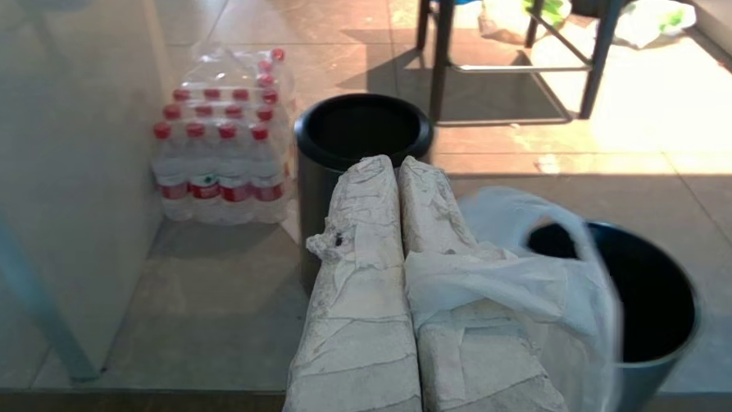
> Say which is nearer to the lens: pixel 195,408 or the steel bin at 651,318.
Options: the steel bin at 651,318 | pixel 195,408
the steel bin at 651,318
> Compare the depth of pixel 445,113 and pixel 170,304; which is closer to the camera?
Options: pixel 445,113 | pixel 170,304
pixel 170,304
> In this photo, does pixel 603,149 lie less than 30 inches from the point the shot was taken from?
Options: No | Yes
No
